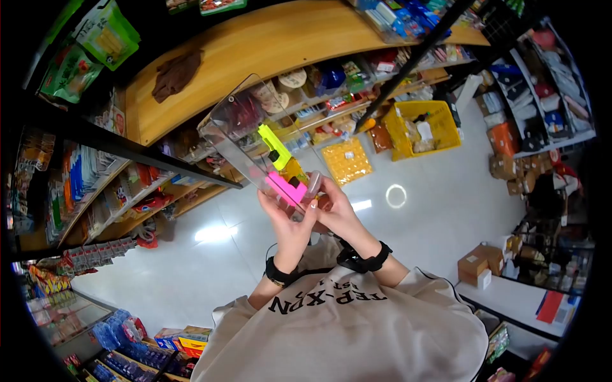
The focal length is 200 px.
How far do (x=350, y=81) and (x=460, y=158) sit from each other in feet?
4.118

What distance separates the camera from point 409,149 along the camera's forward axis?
1.099m

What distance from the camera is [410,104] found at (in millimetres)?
1125

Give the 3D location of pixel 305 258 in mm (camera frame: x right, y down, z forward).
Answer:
(9, 166, 439)

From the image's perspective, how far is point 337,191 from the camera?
0.321m

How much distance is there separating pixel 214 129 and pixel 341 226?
1.586ft

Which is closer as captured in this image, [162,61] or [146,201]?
[162,61]

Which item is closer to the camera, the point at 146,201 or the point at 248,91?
the point at 248,91

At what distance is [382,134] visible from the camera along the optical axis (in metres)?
1.269

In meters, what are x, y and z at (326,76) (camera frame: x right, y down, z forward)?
(0.068, -0.316, 0.487)

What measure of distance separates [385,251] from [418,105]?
4.253ft

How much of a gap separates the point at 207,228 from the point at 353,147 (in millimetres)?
1160

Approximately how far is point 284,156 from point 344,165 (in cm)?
101.9

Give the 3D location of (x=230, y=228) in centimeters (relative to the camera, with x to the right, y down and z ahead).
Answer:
(-47.9, 27.3, 124.1)

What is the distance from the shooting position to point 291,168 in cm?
32.1

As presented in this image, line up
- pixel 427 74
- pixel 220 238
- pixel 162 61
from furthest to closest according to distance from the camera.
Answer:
pixel 220 238
pixel 427 74
pixel 162 61

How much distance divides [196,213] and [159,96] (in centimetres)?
101.6

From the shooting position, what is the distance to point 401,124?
1.101 meters

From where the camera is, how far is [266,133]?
0.289 metres

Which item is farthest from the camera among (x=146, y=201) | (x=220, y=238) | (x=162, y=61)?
(x=220, y=238)

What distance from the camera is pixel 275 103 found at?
0.551 meters

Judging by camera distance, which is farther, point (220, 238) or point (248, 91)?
point (220, 238)

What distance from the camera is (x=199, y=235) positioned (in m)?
1.270
